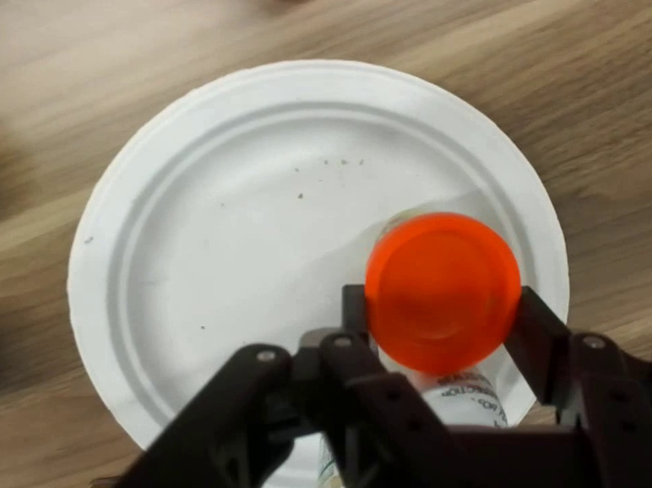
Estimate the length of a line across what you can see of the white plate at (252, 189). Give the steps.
Physical size ≈ 20.0 cm
Edges: (68, 297), (524, 157)
Apparent size = √((524 - 68)² + (297 - 157)²) = 477 px
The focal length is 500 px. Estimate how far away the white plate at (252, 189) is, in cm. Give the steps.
Distance = focal length × physical size / apparent size = 500 × 20.0 / 477 = 21.0 cm
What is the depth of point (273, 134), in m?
0.208
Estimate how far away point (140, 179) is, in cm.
19.7
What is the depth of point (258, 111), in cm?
19.4
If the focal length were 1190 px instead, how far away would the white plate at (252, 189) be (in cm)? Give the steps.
Distance = focal length × physical size / apparent size = 1190 × 20.0 / 477 = 49.9 cm
